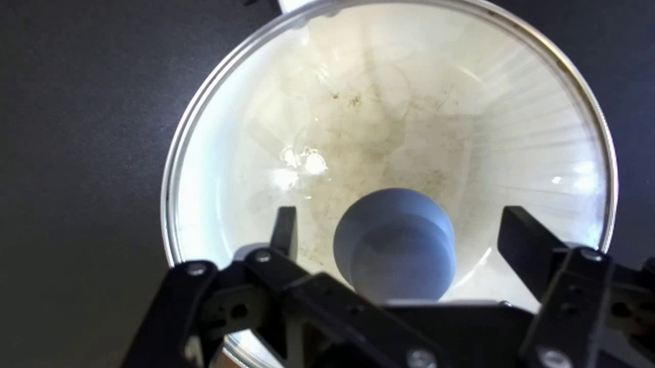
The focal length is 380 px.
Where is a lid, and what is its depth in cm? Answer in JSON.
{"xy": [419, 96], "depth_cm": 27.6}
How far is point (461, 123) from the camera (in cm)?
27.9
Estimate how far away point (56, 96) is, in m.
0.285
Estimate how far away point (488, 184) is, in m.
0.286
